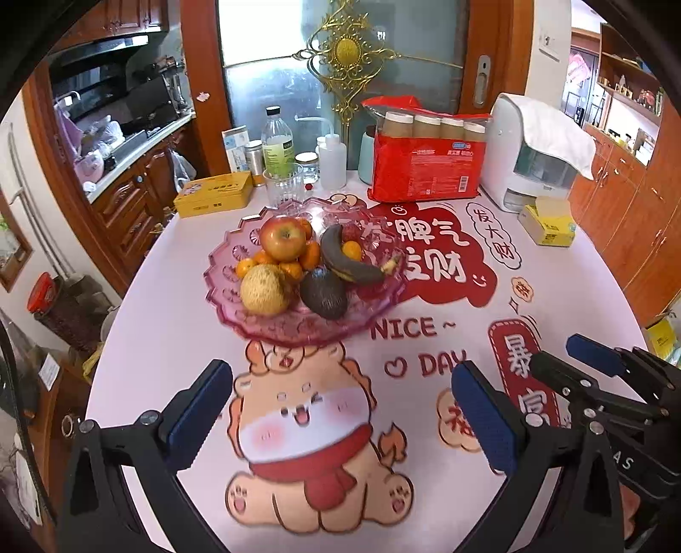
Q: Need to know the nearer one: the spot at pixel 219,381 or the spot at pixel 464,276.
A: the spot at pixel 219,381
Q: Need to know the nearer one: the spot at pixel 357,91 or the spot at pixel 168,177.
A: the spot at pixel 357,91
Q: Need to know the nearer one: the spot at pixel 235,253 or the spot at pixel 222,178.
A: the spot at pixel 235,253
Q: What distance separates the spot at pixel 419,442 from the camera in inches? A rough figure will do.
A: 10 in
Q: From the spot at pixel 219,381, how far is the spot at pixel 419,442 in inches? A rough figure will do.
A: 10 in
